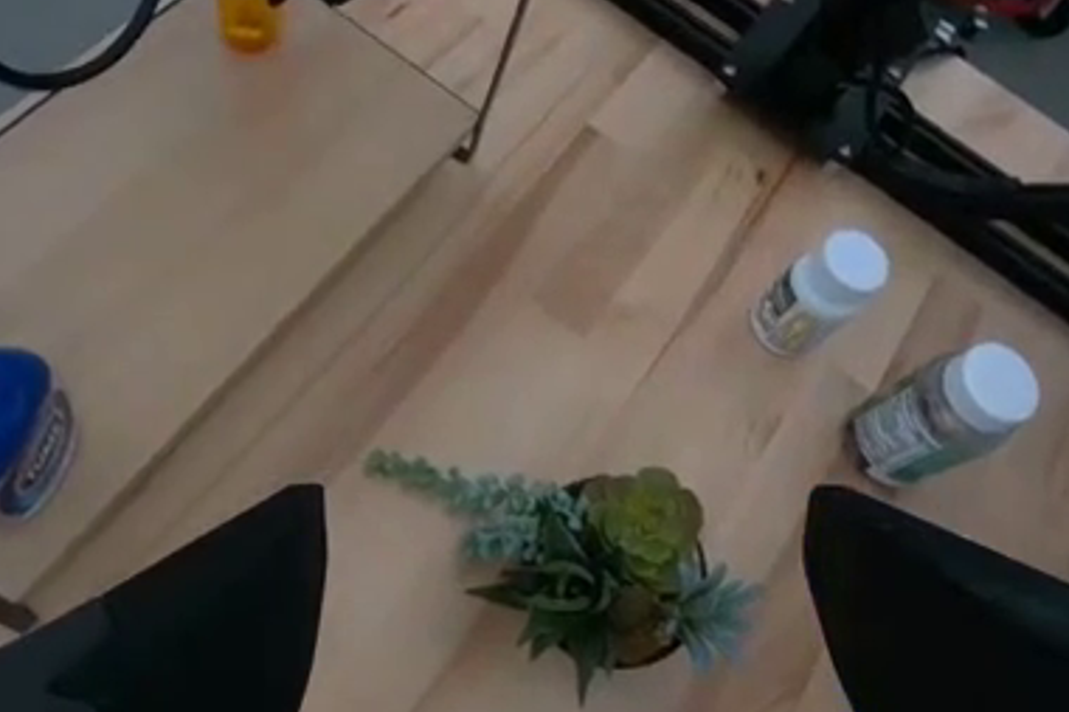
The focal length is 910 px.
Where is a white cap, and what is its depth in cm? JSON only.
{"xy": [991, 384], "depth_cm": 52.0}
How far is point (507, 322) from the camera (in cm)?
59.7
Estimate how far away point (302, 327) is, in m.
0.564
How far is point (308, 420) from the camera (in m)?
0.541
